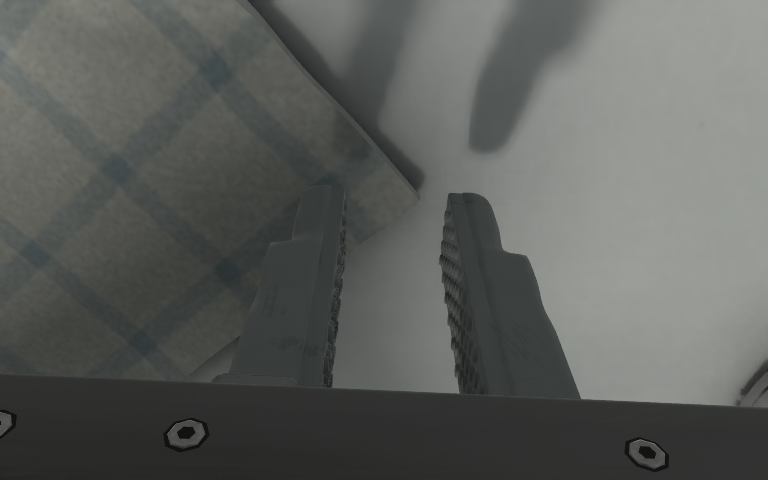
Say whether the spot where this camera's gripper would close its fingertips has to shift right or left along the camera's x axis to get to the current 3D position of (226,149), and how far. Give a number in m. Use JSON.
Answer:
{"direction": "left", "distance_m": 0.046}

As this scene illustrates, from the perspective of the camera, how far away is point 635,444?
72 millimetres

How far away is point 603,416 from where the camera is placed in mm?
76

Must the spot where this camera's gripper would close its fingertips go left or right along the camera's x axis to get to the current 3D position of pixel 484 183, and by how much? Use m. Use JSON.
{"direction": "right", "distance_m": 0.026}

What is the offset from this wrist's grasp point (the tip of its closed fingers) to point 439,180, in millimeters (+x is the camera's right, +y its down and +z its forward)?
(13, -13, 19)

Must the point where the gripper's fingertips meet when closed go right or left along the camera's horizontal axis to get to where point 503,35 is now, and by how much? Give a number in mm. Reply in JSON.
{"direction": "right", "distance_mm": 28}

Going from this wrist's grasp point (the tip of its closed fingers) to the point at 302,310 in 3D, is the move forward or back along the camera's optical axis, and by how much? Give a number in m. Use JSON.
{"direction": "back", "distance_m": 0.053}

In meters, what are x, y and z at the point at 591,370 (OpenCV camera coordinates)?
(0.068, 0.043, 0.212)

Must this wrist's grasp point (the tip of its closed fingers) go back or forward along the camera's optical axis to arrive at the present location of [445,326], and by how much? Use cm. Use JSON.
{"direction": "forward", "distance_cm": 4.3}

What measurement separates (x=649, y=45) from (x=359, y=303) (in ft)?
0.363

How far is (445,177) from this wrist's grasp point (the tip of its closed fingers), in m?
0.027

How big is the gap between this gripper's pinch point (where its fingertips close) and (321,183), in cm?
3.0

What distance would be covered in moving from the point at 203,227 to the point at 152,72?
0.046m

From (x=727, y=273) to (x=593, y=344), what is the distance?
0.147 ft

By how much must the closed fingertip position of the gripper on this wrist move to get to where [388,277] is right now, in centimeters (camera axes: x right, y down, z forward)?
(-0.1, 1.6, 3.6)

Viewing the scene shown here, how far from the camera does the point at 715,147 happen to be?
0.173m

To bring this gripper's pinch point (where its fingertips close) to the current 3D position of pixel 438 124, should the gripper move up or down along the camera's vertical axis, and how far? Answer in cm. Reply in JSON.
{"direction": "up", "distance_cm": 2.7}

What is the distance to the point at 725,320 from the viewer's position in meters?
0.199

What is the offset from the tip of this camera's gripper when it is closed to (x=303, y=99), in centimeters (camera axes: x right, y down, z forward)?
(-2.4, -3.3, 0.4)

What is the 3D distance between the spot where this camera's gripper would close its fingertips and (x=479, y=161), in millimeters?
34
